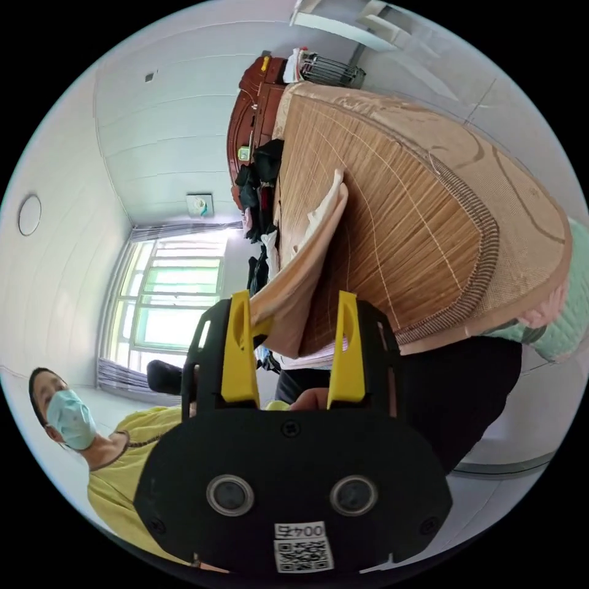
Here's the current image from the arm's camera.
Seen from the camera, pixel 188,433 lies at a depth of 0.039 meters.
The straight-line distance between pixel 375,297 and pixel 410,336 is 0.063 meters.
The range from the camera to pixel 159,259 is 2.548 meters.
Between pixel 176,281 and pixel 375,297, the one that lies farther from the camera is pixel 176,281.
In the real scene, pixel 188,433 and pixel 176,281 are separated by 3.202 meters, point to point.
The picture puts pixel 410,336 at a depth of 0.140 meters.
The camera is separated from pixel 161,190 by 1.987 meters.
Pixel 424,325 lies at roughly 0.124 meters from the camera.
